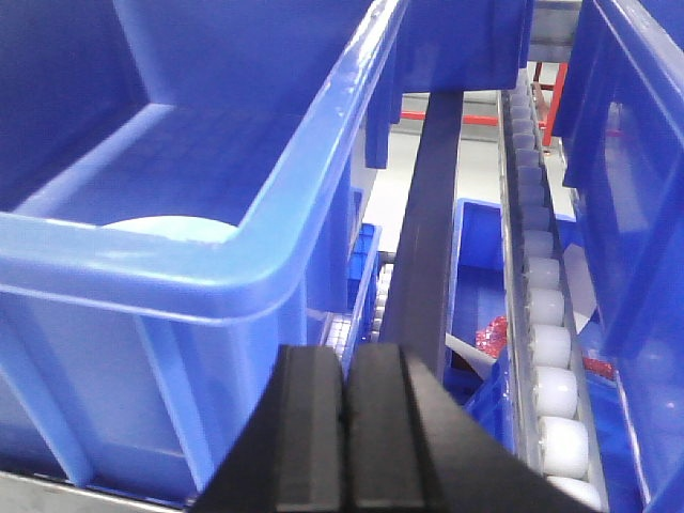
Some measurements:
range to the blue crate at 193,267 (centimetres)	14.2
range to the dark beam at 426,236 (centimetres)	39.3
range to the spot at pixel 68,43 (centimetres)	53.3
